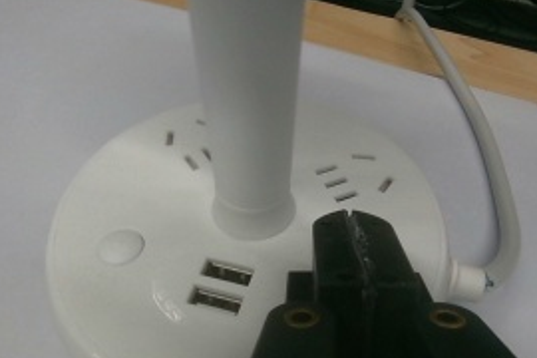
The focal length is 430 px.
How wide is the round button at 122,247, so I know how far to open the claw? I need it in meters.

0.012 m

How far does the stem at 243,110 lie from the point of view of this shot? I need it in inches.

3.6 in

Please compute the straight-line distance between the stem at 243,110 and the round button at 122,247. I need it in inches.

2.1 in

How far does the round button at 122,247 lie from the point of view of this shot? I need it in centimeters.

11.8 cm

